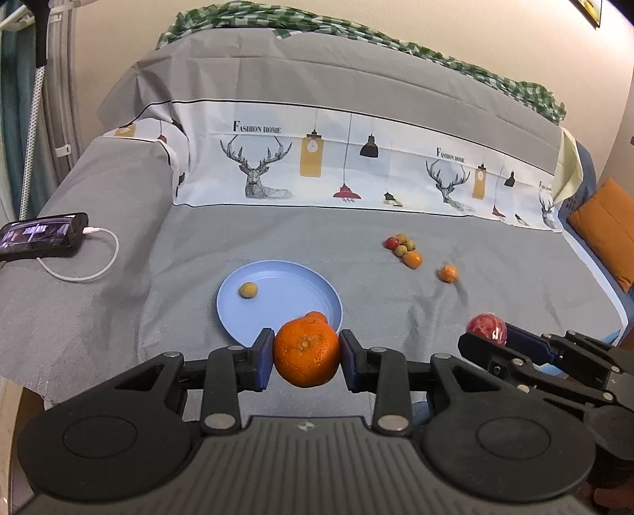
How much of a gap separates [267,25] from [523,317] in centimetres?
98.2

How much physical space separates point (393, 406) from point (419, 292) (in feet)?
1.742

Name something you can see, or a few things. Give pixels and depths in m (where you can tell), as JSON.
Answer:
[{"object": "grey cloth-covered sofa seat", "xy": [356, 246], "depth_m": 0.636}, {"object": "small orange", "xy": [317, 316]}, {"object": "large round orange", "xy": [305, 352], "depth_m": 0.125}, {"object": "small tan fruit", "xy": [248, 289], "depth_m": 0.468}, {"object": "round light-blue plate", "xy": [277, 289], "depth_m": 0.499}]

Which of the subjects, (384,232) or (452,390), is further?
(384,232)

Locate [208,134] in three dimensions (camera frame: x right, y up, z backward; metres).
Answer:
(-0.257, 0.335, -0.673)

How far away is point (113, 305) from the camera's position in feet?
1.002

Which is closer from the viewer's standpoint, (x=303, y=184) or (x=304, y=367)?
(x=304, y=367)

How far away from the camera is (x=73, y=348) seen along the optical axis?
0.705 ft

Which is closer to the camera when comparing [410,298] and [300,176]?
[410,298]

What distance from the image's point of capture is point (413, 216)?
779 mm

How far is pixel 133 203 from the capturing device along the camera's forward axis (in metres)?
0.397

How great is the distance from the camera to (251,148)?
72.7 cm

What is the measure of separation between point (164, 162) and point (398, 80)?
665 mm

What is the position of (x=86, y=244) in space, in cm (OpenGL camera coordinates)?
(-27.7, 2.5, -29.0)

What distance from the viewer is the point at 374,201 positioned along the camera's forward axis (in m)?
0.799

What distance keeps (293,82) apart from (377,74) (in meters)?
0.238

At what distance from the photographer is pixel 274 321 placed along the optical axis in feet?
1.478

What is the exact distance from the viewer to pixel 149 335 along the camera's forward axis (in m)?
0.379
